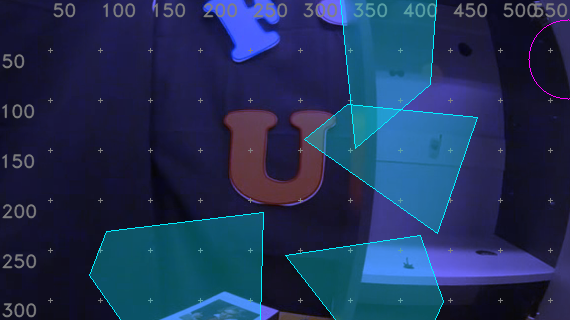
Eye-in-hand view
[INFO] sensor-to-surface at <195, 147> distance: 36 in
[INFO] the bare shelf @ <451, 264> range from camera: 16 in
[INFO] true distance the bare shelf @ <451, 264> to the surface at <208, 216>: 27 in
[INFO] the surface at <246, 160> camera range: 34 in
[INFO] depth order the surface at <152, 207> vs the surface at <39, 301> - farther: The surface at <152, 207>
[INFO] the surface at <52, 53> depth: 23 in
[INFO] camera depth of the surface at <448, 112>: 24 in
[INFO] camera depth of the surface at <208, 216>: 35 in
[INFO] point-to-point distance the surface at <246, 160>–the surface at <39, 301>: 28 in
